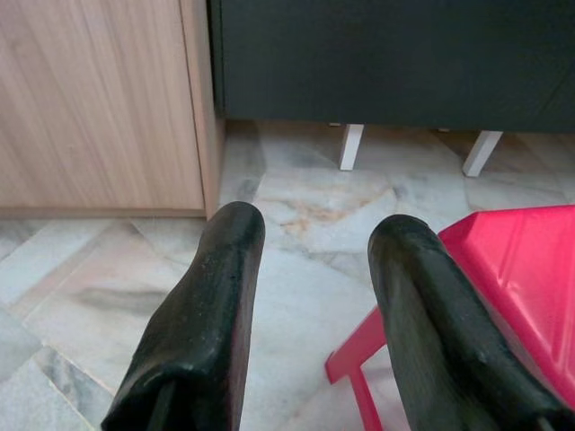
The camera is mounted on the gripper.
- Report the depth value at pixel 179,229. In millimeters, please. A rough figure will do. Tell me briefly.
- 873 millimeters, roughly.
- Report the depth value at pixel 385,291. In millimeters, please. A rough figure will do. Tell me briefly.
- 91 millimeters, roughly.
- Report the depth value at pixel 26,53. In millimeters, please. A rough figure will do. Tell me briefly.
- 542 millimeters, roughly.
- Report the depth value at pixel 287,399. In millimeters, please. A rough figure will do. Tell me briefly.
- 637 millimeters, roughly.
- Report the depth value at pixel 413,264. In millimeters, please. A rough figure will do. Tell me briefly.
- 76 millimeters, roughly.
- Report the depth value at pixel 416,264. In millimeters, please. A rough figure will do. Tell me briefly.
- 75 millimeters, roughly.
